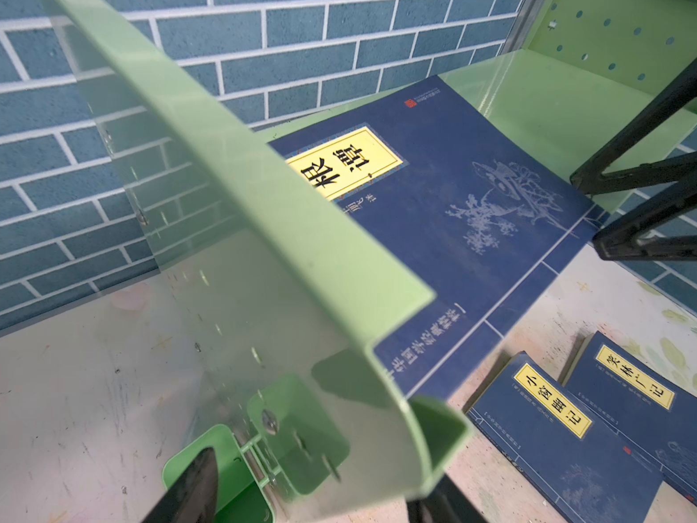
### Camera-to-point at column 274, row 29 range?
Around 15.0 inches.

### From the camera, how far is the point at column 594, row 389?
Its depth is about 17.8 inches.

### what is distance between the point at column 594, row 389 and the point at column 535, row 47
I get 17.0 inches.

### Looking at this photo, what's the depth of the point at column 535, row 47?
The point at column 535, row 47 sits about 17.1 inches away.

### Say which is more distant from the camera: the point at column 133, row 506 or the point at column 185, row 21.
The point at column 185, row 21 is the farther one.

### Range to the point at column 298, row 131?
The depth is 5.8 inches.

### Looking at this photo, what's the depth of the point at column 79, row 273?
15.3 inches.

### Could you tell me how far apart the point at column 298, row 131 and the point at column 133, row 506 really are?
My estimate is 14.9 inches.

